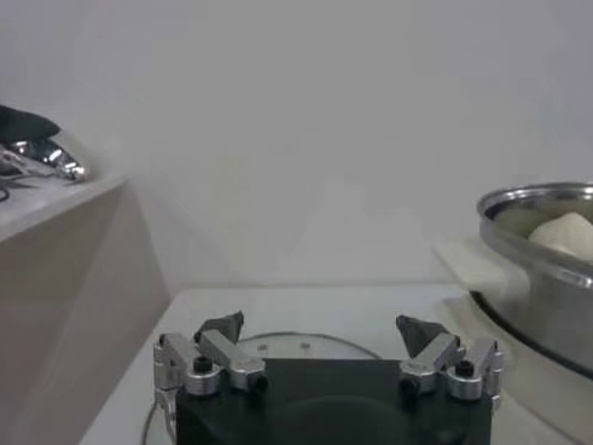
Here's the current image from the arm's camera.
(1) Depth reading at the side shelf located at (x=3, y=225) in centimeters? Leave out the unit.
Solution: 40.3
(2) Tell me the distance from the camera to the surface at (x=253, y=281). I need it in centimeters. Leave out the unit.
Solution: 69.3
(3) Ranking the surface at (x=400, y=113) and the surface at (x=4, y=229) by distance from the camera, which comes out farther?
Solution: surface at (x=400, y=113)
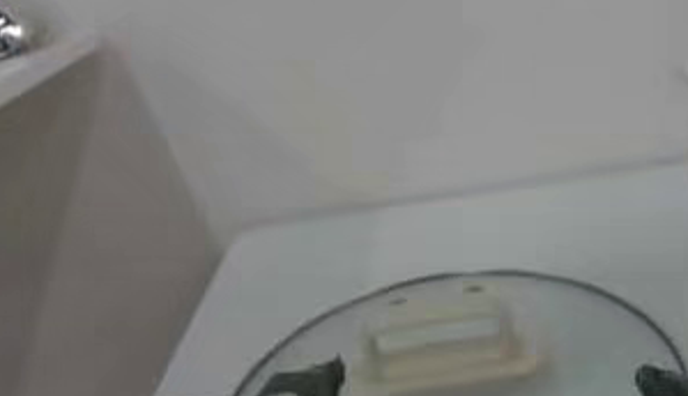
(4) Depth reading at the cover located at (x=587, y=318) in centimeters? Leave out the unit.
Solution: 48.5
(5) Tell me the distance from the camera to the surface at (x=139, y=231). I need it in centimeters. Leave out the unit.
Solution: 77.2
(6) Ranking the surface at (x=341, y=125) and the surface at (x=102, y=286) by distance from the camera, which comes out farther?
Solution: surface at (x=102, y=286)
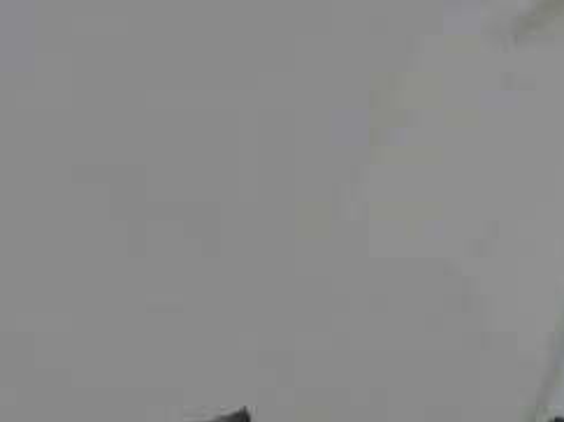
(7) Depth reading at the surface at (x=539, y=223) in centimeters? Leave out the unit.
Solution: 55.9
(8) Tell me the distance from the camera to the surface at (x=47, y=216). I need it in centimeters. Leave out the unit.
Solution: 57.5
